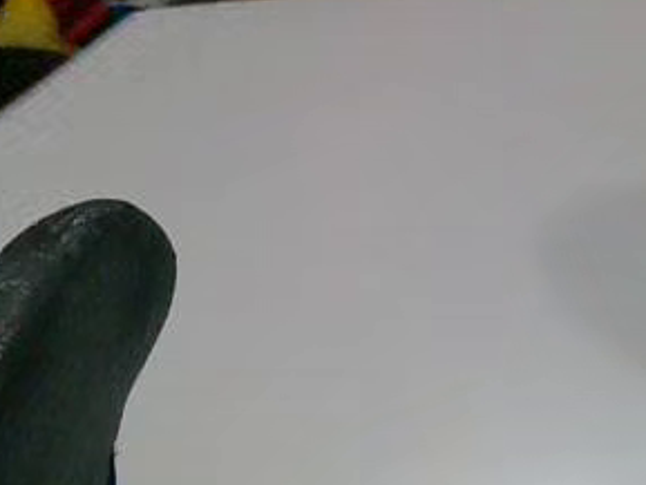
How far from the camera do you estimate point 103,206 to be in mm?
90

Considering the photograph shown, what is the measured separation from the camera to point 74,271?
0.265ft

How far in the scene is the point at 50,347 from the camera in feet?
0.243

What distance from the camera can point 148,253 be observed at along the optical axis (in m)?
0.096

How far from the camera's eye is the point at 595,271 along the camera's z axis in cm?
34.9
